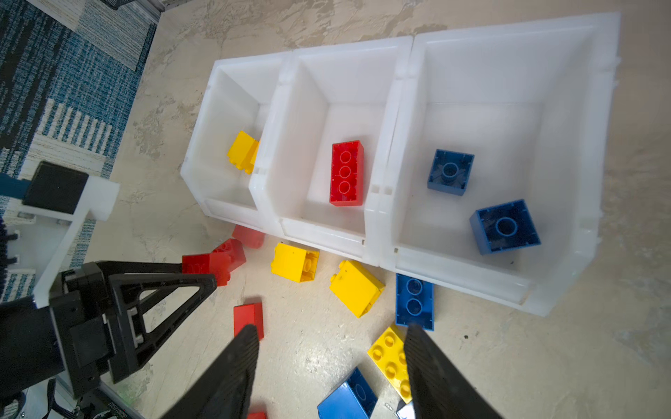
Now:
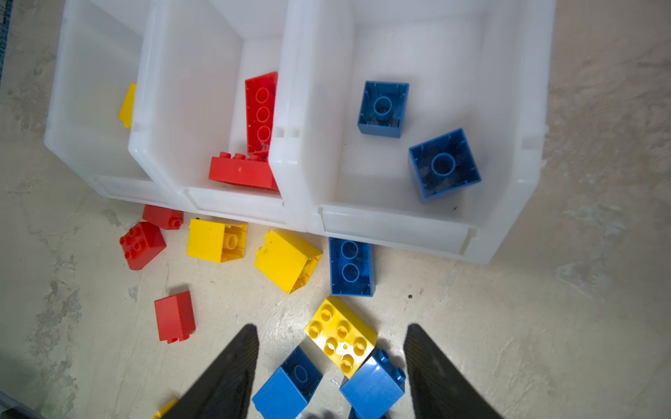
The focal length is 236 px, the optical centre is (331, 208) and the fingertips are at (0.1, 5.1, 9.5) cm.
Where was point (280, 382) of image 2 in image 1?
[344, 396]
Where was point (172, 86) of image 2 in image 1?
[285, 143]
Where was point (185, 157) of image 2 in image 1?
[283, 195]
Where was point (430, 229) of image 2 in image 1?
[492, 279]
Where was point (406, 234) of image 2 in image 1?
[469, 280]
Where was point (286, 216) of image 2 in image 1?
[364, 251]
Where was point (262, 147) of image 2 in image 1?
[342, 198]
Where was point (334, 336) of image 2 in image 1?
[395, 361]
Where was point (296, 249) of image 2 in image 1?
[368, 280]
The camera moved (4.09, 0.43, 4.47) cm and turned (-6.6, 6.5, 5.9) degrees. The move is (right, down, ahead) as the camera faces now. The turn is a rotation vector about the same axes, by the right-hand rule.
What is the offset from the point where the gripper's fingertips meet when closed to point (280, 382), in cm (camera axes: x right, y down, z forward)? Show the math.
Match in image 1: (344, 396)
Lens distortion: small
Without the rotation = (344, 396) rotated by (6.6, -6.5, -5.9) degrees = (334, 354)
Disparity in x = 334 - 280 = 54 px
Pixels from centre = 334 - 331 = 3 px
Depth = (focal length × move right - pixels from centre × move ahead) / disparity = (236 × 4.09 - 3 × 4.47) / 54 = (965.24 - 13.41) / 54 = 951.83 / 54 = 17.6 cm
Right of the camera ≈ -3.8 cm
Down from the camera ≈ 12.2 cm
From the fingertips = (right, down, depth) - fingertips = (-3.8, 12.2, 17.6) - (0.1, 5.1, 9.5) = (-3.9, 7.1, 8.1) cm
If I closed now, would that point be between the fingertips? no
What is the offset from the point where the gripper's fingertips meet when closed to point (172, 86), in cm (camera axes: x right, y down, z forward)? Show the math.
Match in image 1: (285, 143)
Lens distortion: small
Without the rotation = (285, 143) rotated by (6.6, -6.5, -5.9) degrees = (246, 117)
Disparity in x = 246 - 172 = 74 px
Pixels from centre = 246 - 331 = -85 px
Depth = (focal length × move right - pixels from centre × move ahead) / disparity = (236 × 4.09 - (-85) × 4.47) / 74 = (965.24 - (-379.95)) / 74 = 1345.19 / 74 = 18.2 cm
Right of the camera ≈ -12.3 cm
Down from the camera ≈ -8.8 cm
From the fingertips = (right, down, depth) - fingertips = (-12.3, -8.8, 18.2) - (0.1, 5.1, 9.5) = (-12.4, -13.9, 8.7) cm
If I closed now, would that point be between the fingertips? no
